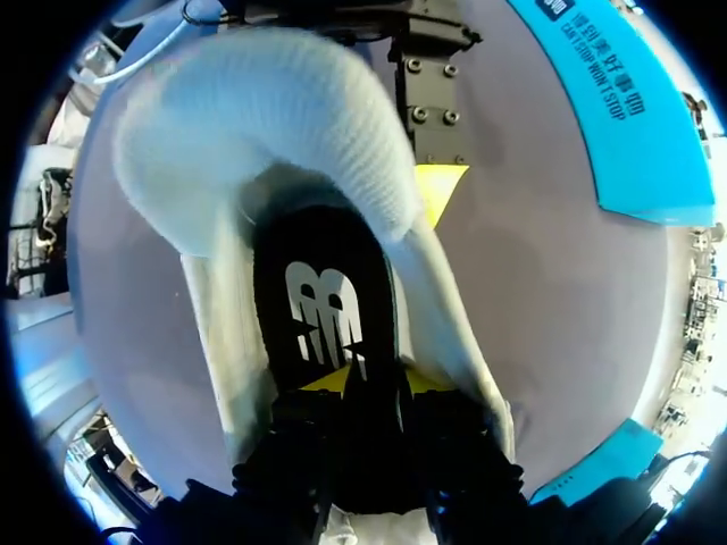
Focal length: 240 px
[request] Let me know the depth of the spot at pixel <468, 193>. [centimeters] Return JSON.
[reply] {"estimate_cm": 13.7}
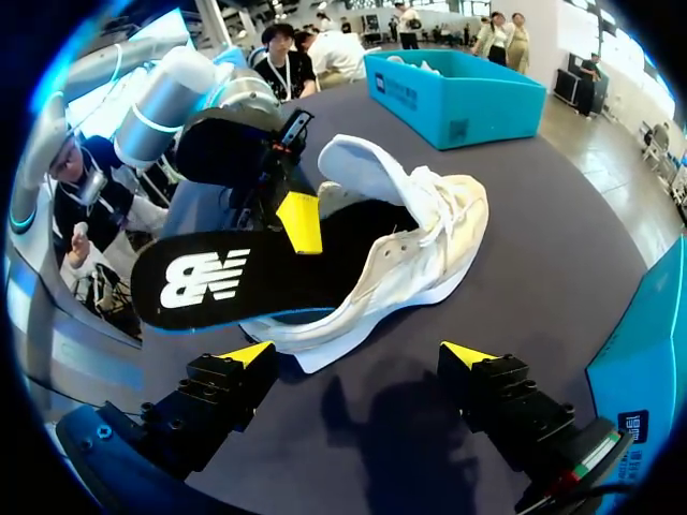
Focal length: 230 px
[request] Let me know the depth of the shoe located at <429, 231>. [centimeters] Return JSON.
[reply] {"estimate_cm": 15.0}
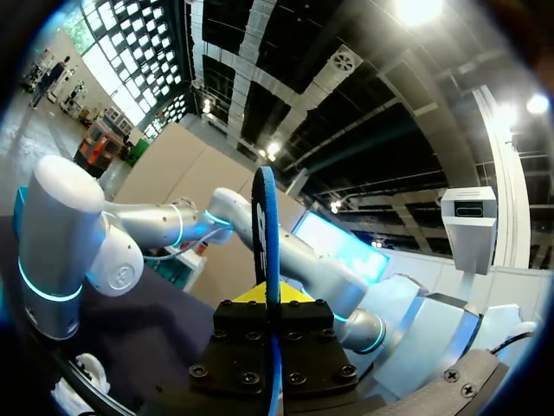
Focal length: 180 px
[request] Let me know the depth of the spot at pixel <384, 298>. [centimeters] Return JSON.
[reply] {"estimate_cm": 43.8}
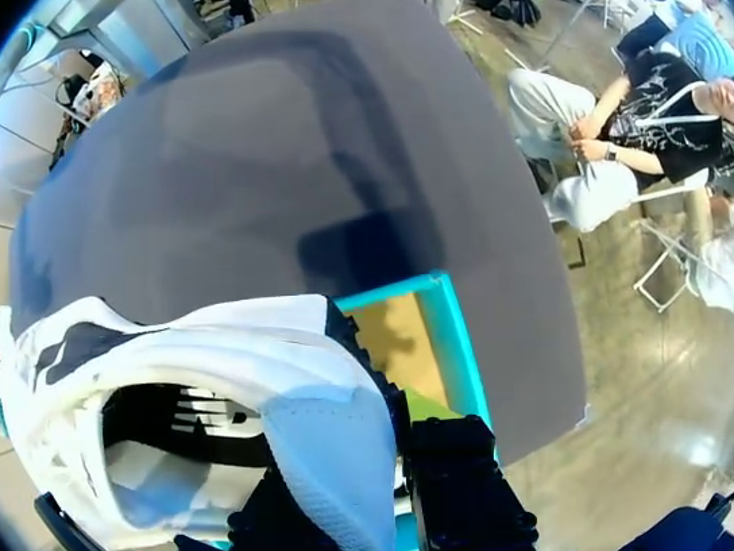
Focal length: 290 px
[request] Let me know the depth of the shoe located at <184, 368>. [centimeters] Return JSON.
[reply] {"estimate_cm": 7.4}
